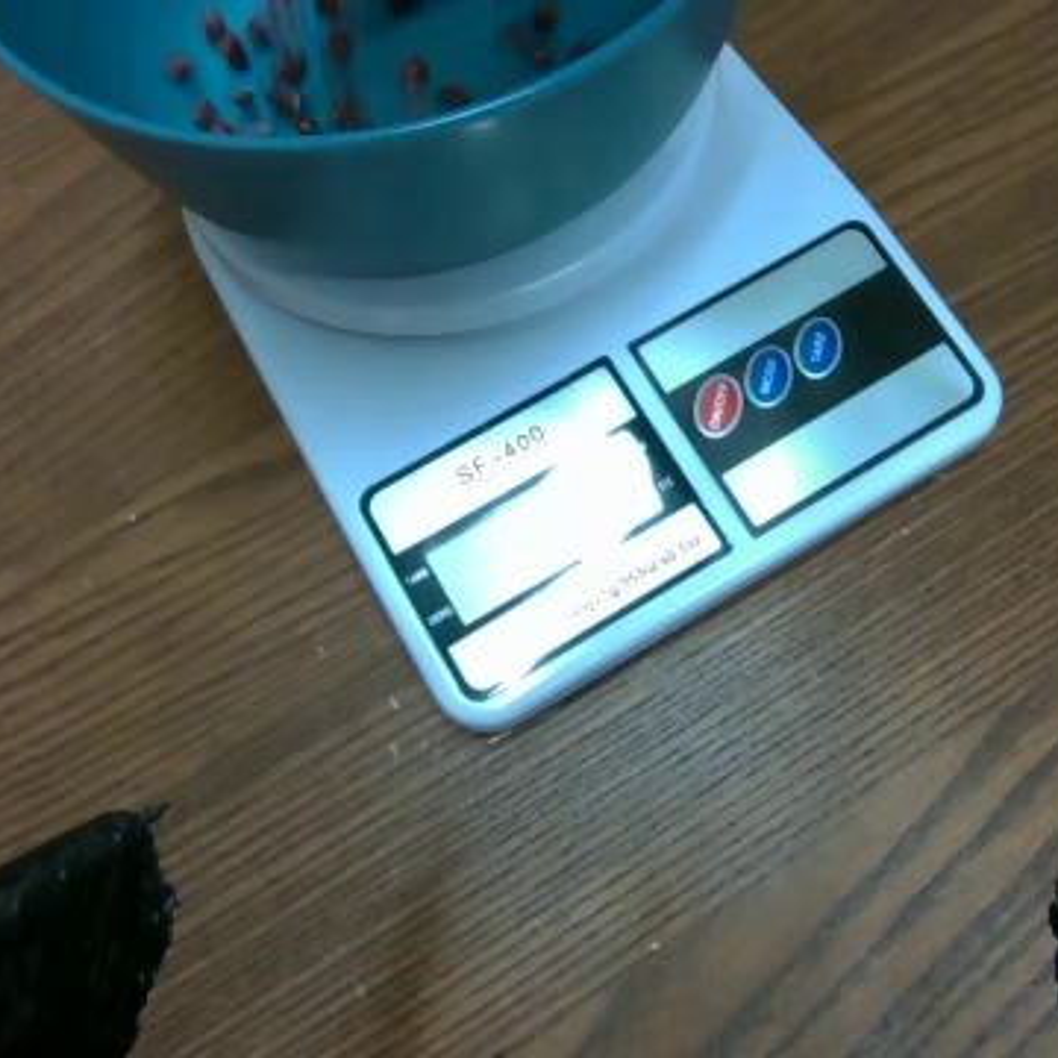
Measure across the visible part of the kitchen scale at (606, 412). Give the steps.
Physical size ≈ 15.1 cm
Edge pixels: (320, 486), (854, 188)
Apparent size = sqrt((854 - 320)^2 + (486 - 188)^2) = 612 px
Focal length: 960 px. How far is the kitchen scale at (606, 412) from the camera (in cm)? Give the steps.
Depth = focal length * physical size / apparent size = 960 * 15.1 / 612 = 23.7 cm
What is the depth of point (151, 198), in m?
0.28
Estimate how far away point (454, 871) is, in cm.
21.0
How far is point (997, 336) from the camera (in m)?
0.25
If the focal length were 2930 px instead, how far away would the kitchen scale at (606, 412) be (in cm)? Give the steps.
Depth = focal length * physical size / apparent size = 2930 * 15.1 / 612 = 72.3 cm
